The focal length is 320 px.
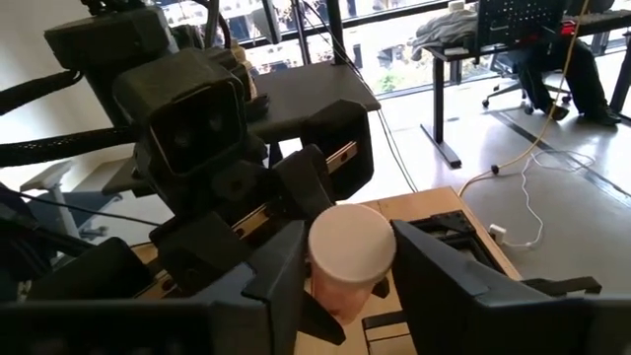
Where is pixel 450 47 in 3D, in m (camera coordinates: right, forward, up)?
(0.792, 1.961, 0.801)

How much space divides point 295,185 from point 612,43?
413.1 centimetres

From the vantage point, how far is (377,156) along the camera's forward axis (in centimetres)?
256.0

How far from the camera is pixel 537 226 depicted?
5.448 ft

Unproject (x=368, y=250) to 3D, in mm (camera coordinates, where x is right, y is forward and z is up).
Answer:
(14, 93, -21)

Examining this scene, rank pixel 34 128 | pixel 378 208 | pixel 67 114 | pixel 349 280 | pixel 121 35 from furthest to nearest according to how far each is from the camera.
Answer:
pixel 67 114
pixel 34 128
pixel 378 208
pixel 121 35
pixel 349 280

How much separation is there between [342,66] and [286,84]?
22.8 centimetres

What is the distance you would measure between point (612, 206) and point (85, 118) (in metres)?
4.153

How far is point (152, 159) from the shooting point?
0.150 metres

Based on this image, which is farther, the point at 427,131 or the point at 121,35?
the point at 427,131

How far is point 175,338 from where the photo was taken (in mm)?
35

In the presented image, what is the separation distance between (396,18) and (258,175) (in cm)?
344.9

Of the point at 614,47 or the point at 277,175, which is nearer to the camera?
the point at 277,175

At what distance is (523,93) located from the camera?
291.0 centimetres

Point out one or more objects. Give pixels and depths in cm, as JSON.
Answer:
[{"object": "white cap", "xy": [352, 251], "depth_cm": 9.3}]

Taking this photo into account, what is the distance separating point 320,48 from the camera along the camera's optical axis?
123.88 inches

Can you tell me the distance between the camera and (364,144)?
7.17 inches

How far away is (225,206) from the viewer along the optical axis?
15.2cm
